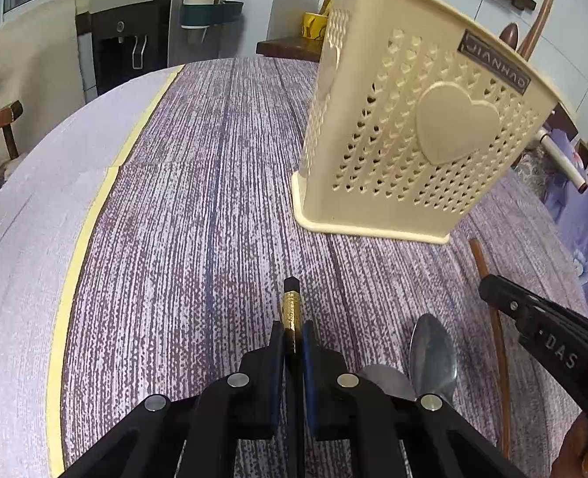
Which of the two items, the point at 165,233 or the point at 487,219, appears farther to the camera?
the point at 487,219

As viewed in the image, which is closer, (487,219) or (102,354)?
(102,354)

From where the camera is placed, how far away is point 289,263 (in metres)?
0.159

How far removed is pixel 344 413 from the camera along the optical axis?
0.063m

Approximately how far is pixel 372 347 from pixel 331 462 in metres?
0.066

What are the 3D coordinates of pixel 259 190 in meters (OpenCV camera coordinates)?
(-0.025, -0.035, 0.194)

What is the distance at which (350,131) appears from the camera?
0.398 ft

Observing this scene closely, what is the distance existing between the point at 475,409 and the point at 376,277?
0.113 m

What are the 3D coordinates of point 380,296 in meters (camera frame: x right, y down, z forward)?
(0.053, 0.034, 0.157)

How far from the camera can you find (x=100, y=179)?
17.5cm

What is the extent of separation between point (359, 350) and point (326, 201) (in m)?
0.088

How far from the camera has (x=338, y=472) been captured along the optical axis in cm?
8.9

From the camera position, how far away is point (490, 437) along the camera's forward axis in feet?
0.333

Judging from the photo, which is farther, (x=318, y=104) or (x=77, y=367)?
(x=318, y=104)

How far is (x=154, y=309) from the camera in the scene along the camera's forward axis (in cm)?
12.5

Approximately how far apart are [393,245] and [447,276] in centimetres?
4.9

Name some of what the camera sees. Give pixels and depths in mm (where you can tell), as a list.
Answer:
- purple streaked tablecloth (187, 238): 157 mm
- gold band (291, 308)
- brown stick (497, 339): 150 mm
- cream plastic utensil basket (424, 141): 122 mm

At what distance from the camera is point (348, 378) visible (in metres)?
0.073
